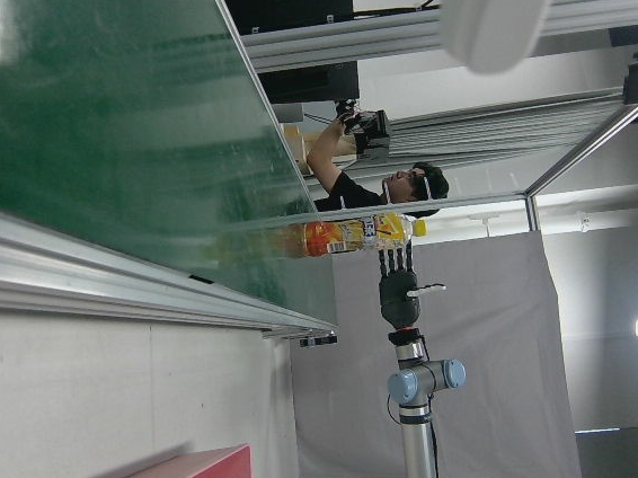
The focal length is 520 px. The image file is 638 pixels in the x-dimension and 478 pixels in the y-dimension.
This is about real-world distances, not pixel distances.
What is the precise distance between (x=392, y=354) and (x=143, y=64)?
1.65 meters

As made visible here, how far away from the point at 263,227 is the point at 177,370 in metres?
0.36

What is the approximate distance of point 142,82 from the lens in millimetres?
262

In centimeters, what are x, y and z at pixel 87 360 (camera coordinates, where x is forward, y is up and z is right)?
(56.1, -13.0, -24.8)

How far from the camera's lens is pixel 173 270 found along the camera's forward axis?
280 millimetres

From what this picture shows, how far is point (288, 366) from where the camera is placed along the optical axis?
177.6 centimetres

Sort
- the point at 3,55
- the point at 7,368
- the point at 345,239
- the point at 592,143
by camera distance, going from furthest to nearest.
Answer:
1. the point at 592,143
2. the point at 345,239
3. the point at 7,368
4. the point at 3,55

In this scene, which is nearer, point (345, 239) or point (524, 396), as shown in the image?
point (345, 239)

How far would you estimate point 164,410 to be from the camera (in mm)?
741

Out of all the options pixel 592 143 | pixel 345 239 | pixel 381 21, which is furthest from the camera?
pixel 592 143

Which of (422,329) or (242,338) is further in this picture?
(422,329)

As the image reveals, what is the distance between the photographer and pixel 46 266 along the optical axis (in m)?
0.17

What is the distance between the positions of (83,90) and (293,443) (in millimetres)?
1702

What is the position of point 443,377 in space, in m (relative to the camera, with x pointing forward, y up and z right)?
(1.356, -0.359, 0.324)

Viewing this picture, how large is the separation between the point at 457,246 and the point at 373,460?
0.79 m

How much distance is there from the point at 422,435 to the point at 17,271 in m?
1.27

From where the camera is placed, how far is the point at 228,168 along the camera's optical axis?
423mm

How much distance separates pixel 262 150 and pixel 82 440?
360 mm

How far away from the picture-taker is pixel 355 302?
72.35 inches

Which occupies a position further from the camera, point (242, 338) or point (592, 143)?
point (592, 143)

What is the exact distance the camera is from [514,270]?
1.81m

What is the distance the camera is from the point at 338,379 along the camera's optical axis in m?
1.81

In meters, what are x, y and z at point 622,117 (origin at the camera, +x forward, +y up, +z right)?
(1.127, 0.266, 0.665)
